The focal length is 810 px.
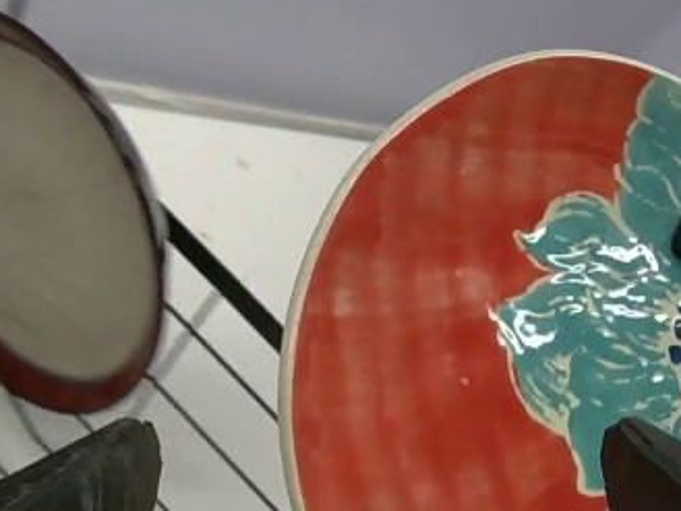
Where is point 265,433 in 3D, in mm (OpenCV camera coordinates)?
(-51, 122, 550)

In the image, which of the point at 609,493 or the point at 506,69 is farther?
the point at 506,69

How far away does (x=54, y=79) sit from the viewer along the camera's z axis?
0.355 meters

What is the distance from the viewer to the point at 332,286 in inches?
7.99

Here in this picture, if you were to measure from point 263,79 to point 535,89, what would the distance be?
0.591 metres

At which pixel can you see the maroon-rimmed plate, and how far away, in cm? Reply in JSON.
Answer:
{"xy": [15, 205], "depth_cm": 41.5}

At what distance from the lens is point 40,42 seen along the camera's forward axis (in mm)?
353

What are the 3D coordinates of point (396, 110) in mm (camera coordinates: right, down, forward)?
(62, -156, 902)

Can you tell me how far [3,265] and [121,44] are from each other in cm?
32.0

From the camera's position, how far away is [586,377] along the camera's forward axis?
0.786 feet

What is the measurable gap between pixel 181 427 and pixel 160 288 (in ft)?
0.597

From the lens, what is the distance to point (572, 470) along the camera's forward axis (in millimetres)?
229

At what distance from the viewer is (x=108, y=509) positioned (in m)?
0.126

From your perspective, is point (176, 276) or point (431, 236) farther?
point (176, 276)

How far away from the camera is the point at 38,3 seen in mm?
648

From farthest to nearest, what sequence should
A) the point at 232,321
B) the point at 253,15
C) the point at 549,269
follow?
the point at 253,15 > the point at 232,321 > the point at 549,269

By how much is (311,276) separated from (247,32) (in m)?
0.586

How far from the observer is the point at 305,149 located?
80.9cm
